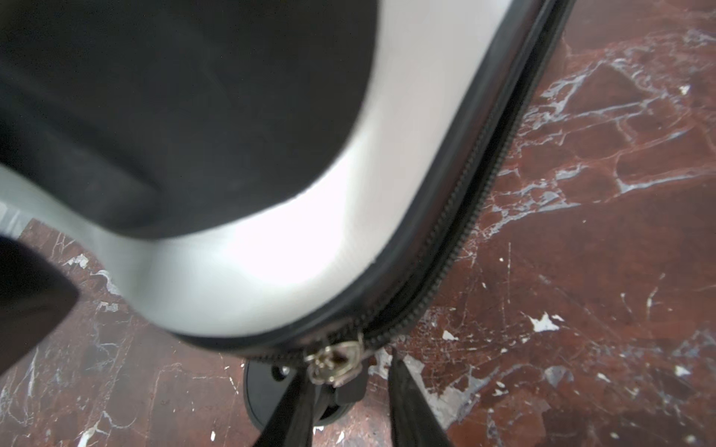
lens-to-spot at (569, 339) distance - 13.2cm.
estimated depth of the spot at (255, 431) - 16.9cm.
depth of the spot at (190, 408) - 19.3cm.
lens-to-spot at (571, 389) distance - 12.5cm.
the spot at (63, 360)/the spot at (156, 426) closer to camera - The spot at (156, 426).
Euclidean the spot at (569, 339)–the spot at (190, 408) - 25.6cm.
